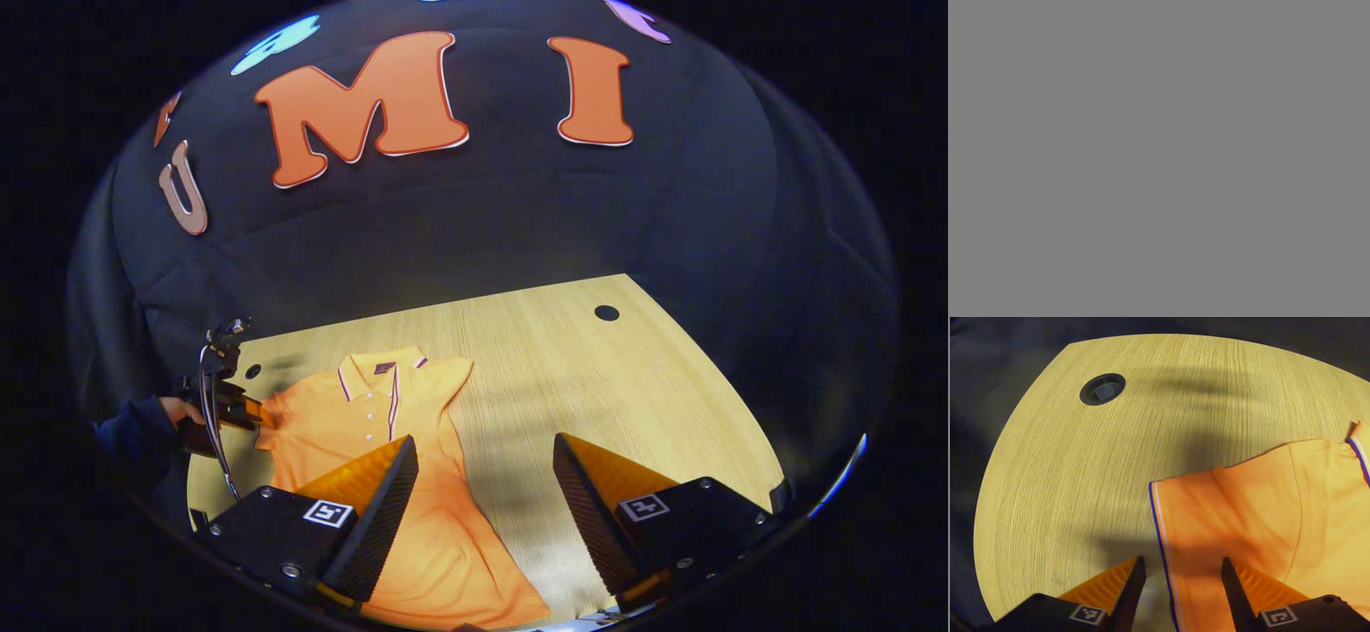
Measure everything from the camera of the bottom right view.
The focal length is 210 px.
Of the wooden table at column 1066, row 484 and the orange polo shirt at column 1324, row 509, the one sitting further away is the wooden table.
Comparing how far the surface at column 1246, row 452 and the surface at column 1258, row 536 are from the camera, the farther is the surface at column 1246, row 452.
The extra depth of the surface at column 1126, row 365 over the surface at column 1234, row 413 is 4.7 cm.
The camera is separated from the surface at column 1296, row 415 by 18.5 cm.
In camera coordinates, the surface at column 1014, row 463 has a depth of 22.1 cm.
The camera is separated from the surface at column 1177, row 410 by 20.6 cm.
The distance of the orange polo shirt at column 1324, row 509 from the wooden table at column 1066, row 484 is about 26.4 cm.
The straight-line distance between the surface at column 1126, row 365 and the surface at column 1234, row 413 is 17.0 cm.
